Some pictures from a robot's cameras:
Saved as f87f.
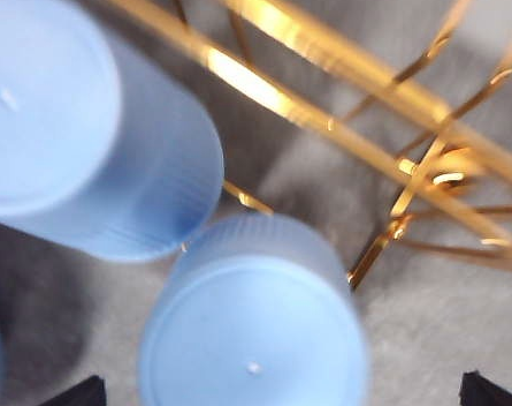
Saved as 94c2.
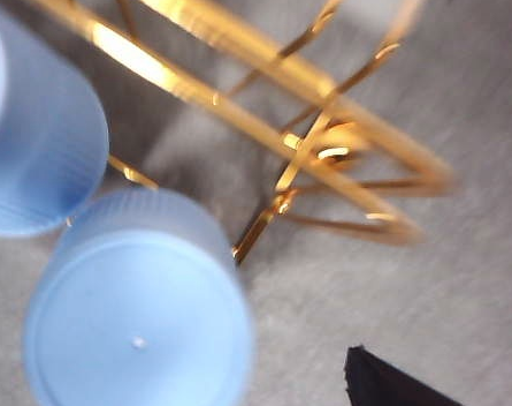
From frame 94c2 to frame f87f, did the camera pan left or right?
left
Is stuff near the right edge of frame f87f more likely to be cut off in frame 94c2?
no
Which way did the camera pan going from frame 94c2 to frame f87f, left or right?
left
